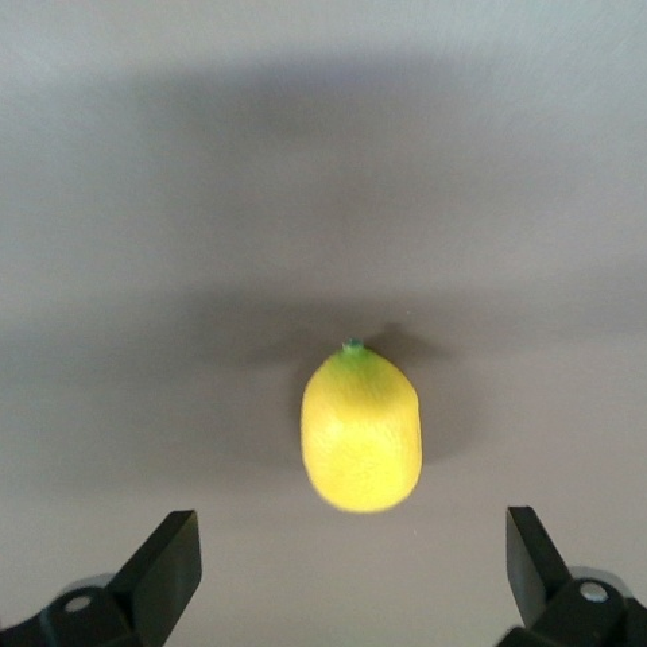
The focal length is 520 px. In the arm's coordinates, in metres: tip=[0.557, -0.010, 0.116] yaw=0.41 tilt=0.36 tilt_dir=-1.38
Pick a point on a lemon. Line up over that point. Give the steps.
Lemon: pixel (360, 403)
Going straight down, the gripper lands at: (384, 330)
Gap right in the picture ≈ -0.008 m
Gap up in the picture ≈ -0.013 m
Picture right, in the arm's axes = (cos(yaw), sin(yaw)) = (cos(0.41), sin(0.41)) = (0.917, 0.399)
Picture up, in the arm's axes = (-sin(yaw), cos(yaw)) = (-0.399, 0.917)
Move = gap right * picture right + gap up * picture up = -0.008 * (0.917, 0.399) + (-0.013) * (-0.399, 0.917) = (-0.002, -0.015) m
New position = tip + move = (0.557, -0.010) + (-0.002, -0.015) = (0.555, -0.025) m
Distance to move = sqrt((-0.002)^2 + (-0.015)^2) = 0.015 m
Lined up already (within 0.02 m)? 0.015 < 0.02, so yes
